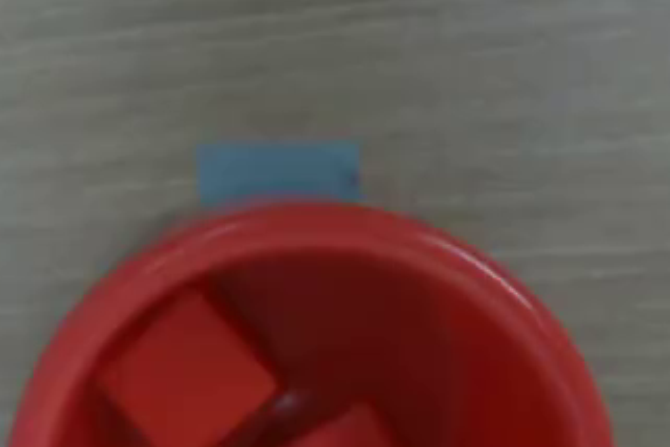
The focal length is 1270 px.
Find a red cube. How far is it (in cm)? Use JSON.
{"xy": [186, 381], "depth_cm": 24.6}
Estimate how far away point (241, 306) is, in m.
0.27
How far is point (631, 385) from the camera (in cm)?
27.4
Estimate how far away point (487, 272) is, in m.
0.19
